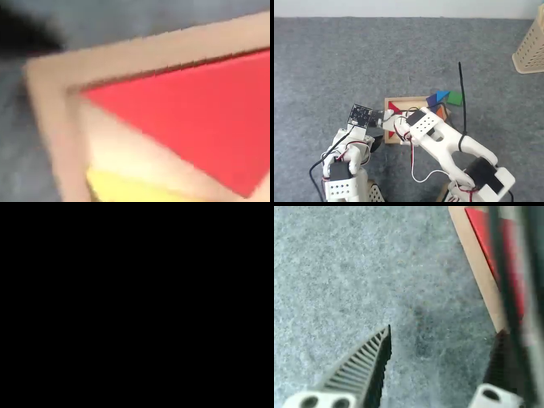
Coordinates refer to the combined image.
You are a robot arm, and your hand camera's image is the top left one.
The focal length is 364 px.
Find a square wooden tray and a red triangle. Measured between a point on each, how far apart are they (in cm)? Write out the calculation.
Square wooden tray: at (53, 127), depth ≈ 11.9 cm
Red triangle: at (233, 119), depth ≈ 12.4 cm
Gap in the image plane ≈ 6.0 cm
Depth gap = 12.4 − 11.9 = 0.5 cm
Distance = √(gap in the image plane² + depth gap²) = √(6.0² + 0.5²) = 6.0 cm
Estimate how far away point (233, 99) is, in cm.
12.2
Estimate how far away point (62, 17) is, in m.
0.114
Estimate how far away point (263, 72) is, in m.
0.120
